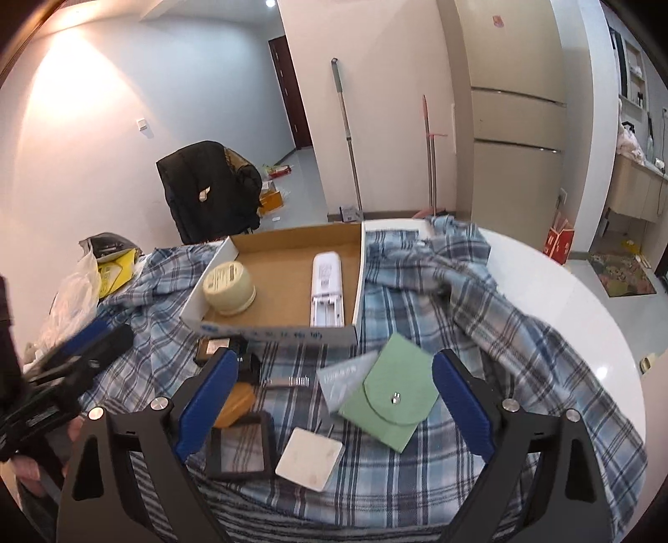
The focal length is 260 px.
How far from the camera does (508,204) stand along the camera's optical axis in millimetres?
1046

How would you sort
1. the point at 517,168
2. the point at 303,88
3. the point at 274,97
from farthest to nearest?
the point at 274,97, the point at 303,88, the point at 517,168

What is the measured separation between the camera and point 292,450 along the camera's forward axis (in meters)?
0.18

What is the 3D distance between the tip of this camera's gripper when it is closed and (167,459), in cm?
9.7

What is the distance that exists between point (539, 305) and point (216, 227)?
5.402ft

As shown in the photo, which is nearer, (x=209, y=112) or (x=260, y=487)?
(x=260, y=487)

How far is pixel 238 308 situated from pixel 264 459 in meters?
0.21

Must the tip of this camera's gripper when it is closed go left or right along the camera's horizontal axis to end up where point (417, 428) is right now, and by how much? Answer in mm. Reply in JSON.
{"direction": "right", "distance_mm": 75}

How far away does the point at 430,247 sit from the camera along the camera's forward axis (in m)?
0.35

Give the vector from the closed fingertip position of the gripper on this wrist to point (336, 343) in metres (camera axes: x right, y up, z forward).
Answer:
(0.003, -0.035, 0.148)

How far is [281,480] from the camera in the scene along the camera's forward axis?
174 millimetres

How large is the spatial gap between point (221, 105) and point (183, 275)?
2814 millimetres

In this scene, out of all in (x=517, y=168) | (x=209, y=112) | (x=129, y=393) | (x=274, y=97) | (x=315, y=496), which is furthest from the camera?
(x=274, y=97)

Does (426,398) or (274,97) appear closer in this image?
(426,398)

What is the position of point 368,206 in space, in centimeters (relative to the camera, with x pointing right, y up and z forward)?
(25.3, 51.9, 178.1)

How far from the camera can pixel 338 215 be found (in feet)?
6.26

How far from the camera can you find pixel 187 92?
1696mm

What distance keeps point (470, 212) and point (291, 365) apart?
1249 mm

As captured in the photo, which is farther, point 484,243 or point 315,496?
point 484,243

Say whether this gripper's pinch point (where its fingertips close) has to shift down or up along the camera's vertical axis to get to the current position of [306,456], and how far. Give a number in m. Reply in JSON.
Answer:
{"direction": "down", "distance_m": 0.110}

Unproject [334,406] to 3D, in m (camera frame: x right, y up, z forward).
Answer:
(0.001, -0.113, 0.208)

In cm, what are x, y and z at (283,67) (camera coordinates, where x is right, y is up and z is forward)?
(-80.8, 345.1, 308.7)

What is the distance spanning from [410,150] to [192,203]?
141.2 centimetres

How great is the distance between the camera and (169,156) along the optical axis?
4.003 ft

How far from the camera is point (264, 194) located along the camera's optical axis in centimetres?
220.5

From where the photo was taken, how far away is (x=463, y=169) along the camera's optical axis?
1.22m

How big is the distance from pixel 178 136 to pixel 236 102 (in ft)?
3.81
